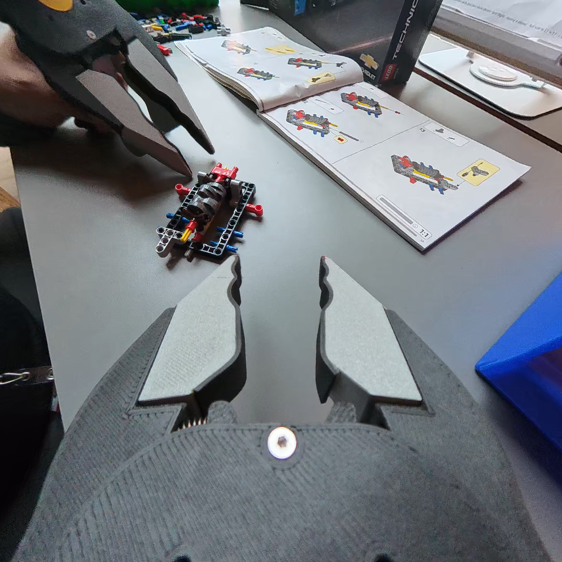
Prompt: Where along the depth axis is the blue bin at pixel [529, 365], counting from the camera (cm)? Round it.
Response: 12 cm

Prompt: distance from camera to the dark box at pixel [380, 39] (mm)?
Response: 331 mm

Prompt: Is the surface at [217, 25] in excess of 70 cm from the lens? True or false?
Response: false

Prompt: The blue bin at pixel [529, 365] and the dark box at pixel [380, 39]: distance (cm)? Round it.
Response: 44 cm

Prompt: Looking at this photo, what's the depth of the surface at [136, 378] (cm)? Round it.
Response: 7 cm

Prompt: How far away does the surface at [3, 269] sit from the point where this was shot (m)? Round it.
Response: 0.29 m

